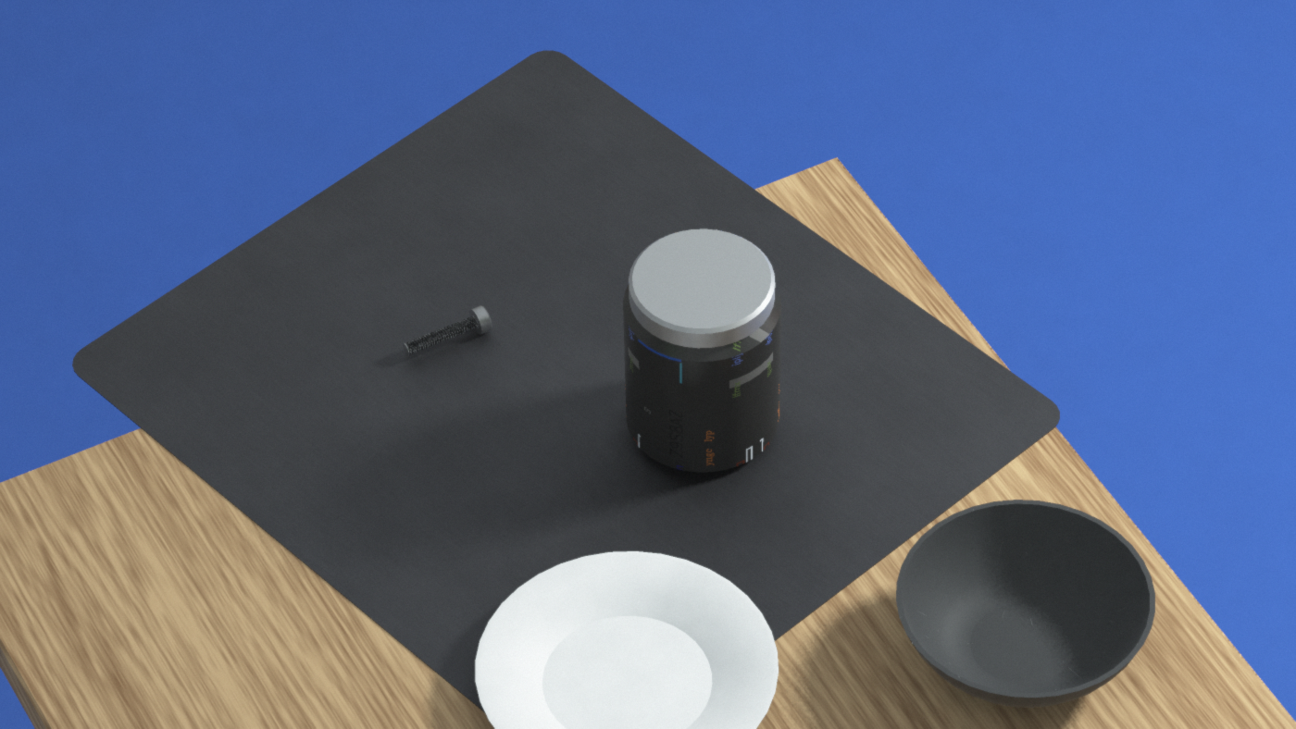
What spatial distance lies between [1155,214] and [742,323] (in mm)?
1126

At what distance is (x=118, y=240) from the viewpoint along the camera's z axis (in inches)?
137.49

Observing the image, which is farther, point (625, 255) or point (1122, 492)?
point (1122, 492)

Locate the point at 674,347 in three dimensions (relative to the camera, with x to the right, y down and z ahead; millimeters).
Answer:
(14, -9, 2434)

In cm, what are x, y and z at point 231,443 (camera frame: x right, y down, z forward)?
(-23.1, 4.4, 252.5)

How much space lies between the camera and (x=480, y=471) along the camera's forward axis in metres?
2.508

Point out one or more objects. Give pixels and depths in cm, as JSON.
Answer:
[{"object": "bowl", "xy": [1025, 601], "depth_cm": 243.3}]

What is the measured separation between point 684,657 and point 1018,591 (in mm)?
185

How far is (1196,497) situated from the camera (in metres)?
3.296

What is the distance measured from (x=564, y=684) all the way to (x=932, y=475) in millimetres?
250

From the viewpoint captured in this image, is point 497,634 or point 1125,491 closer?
point 497,634

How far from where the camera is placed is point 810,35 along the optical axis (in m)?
3.639

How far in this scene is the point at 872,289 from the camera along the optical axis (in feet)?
8.528

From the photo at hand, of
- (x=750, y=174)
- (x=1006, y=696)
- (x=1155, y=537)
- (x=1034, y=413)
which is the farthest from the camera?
(x=750, y=174)

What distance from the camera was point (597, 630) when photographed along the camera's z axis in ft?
7.951

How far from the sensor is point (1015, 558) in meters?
2.439

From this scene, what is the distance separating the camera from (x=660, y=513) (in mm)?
2485

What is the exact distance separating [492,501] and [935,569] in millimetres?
251
